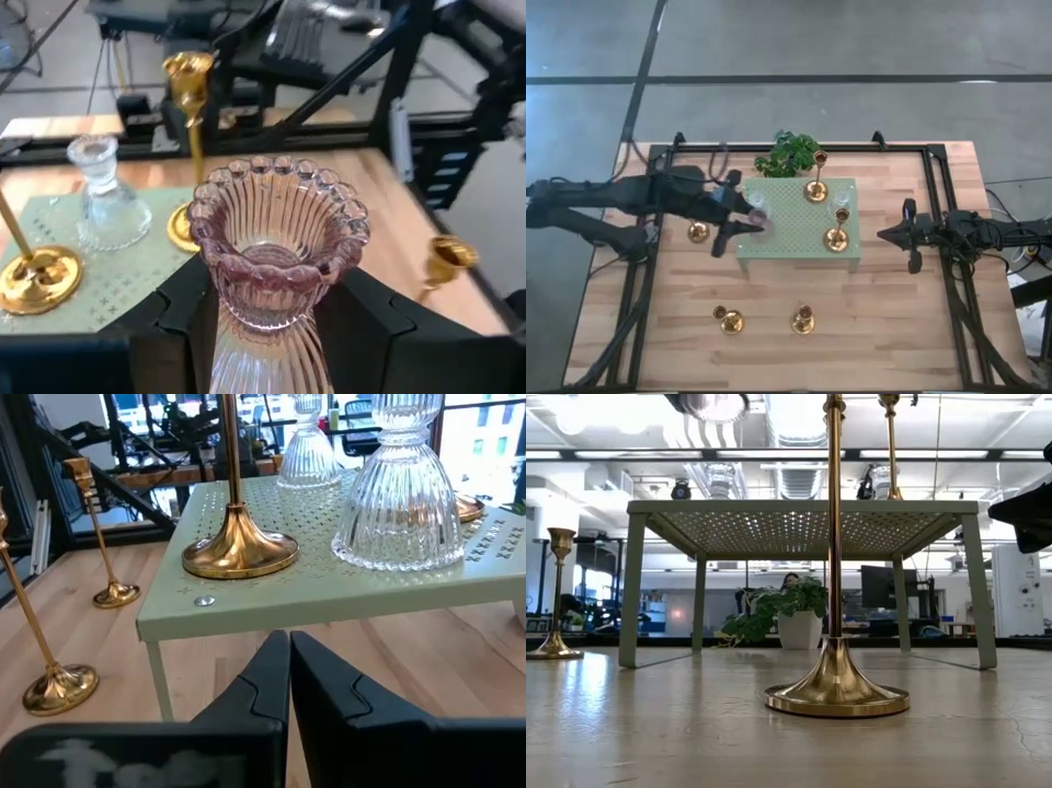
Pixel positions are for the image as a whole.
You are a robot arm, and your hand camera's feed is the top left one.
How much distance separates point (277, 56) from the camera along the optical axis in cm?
79.7

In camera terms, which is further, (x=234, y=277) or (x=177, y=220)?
(x=177, y=220)

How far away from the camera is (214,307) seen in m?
0.085

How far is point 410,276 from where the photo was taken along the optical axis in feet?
1.599

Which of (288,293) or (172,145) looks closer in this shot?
(288,293)

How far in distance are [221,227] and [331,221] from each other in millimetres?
25

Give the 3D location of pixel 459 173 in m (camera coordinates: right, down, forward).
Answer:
(0.392, -0.047, 0.745)

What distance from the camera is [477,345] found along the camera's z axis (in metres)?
0.043

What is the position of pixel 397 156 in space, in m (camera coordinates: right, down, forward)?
(0.234, -0.070, 0.647)

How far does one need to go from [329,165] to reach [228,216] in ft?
1.971

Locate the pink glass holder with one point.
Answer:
(277,258)

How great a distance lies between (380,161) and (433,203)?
0.181m

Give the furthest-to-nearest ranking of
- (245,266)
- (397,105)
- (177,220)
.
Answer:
(397,105), (177,220), (245,266)

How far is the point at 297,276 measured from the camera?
6.8 cm

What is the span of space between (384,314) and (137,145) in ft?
2.069

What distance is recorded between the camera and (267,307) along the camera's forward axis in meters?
0.079

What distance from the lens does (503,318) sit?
1.461ft

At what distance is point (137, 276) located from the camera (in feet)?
0.972
